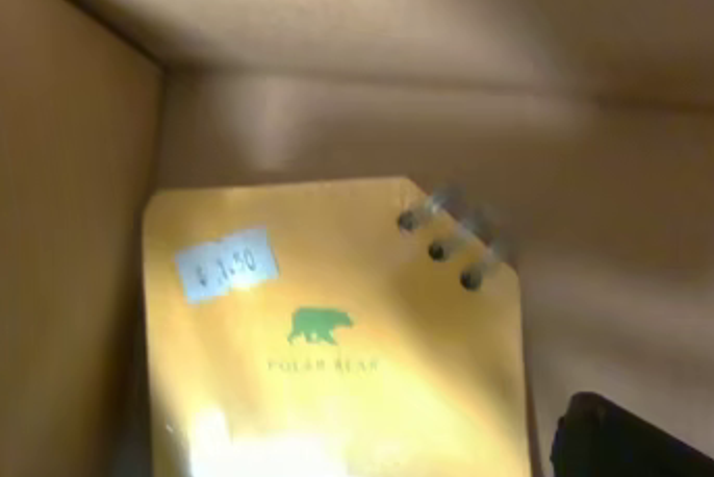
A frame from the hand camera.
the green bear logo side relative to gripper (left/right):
right
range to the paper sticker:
5.8 inches
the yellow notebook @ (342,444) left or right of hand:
right
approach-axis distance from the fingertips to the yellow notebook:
1.4 inches
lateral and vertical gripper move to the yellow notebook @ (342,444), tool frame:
right: 0.7 inches, down: 1.3 inches
